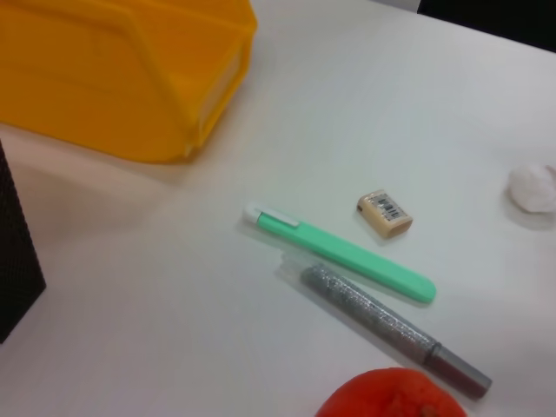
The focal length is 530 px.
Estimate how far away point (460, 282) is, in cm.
33.4
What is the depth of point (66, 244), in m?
0.316
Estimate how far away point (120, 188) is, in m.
0.352
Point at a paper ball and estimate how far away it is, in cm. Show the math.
Location: (533, 187)
Edge pixels: (531, 164), (531, 212)
Apparent size = 212 − 164 = 48 px
True size ≈ 3.4 cm
Depth = focal length × true size ÷ apparent size = 530 × 3.4 ÷ 48 = 37.5 cm
